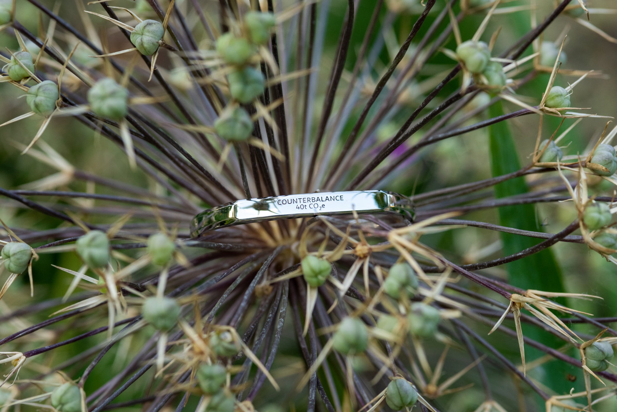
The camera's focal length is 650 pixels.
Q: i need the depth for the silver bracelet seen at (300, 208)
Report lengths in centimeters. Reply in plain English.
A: The estimated depth of the silver bracelet seen at (300, 208) from the camera is 19 centimeters.
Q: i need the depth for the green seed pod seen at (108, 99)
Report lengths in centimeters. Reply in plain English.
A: The estimated depth of the green seed pod seen at (108, 99) from the camera is 16 centimeters.
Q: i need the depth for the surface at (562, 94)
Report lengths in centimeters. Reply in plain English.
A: The estimated depth of the surface at (562, 94) from the camera is 19 centimeters.
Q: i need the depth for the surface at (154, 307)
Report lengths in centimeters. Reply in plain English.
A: The estimated depth of the surface at (154, 307) from the camera is 15 centimeters.
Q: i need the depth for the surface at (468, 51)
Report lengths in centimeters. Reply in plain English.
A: The estimated depth of the surface at (468, 51) from the camera is 18 centimeters.
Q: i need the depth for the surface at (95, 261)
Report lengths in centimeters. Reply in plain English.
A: The estimated depth of the surface at (95, 261) from the camera is 15 centimeters.
